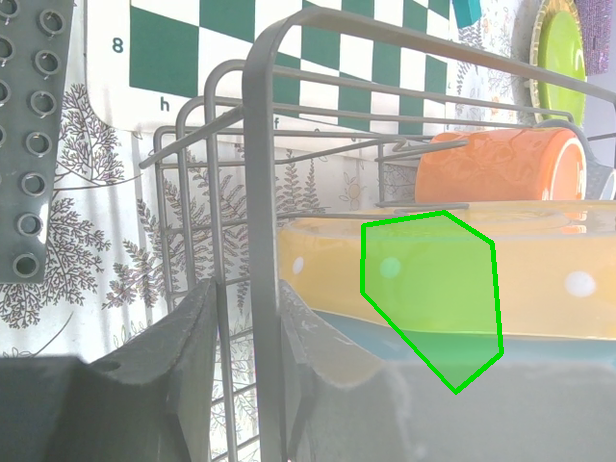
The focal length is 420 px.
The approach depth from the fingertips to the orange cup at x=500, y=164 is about 129 mm.
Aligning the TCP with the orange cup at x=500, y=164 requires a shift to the right.
